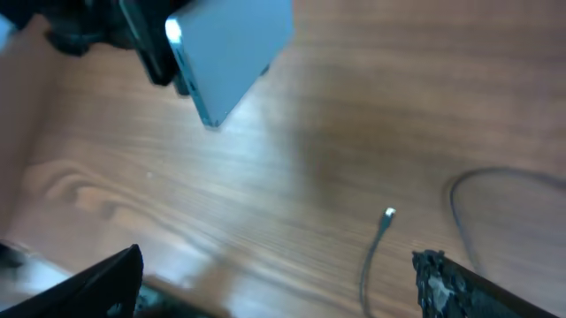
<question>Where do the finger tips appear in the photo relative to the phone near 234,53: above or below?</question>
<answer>below</answer>
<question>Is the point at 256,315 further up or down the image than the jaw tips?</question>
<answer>down</answer>
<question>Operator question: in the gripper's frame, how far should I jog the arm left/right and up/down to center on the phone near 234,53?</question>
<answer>left 3.1 cm and up 5.5 cm</answer>
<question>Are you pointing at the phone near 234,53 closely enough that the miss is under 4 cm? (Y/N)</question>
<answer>N</answer>
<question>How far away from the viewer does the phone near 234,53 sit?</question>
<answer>approx. 19.2 cm</answer>
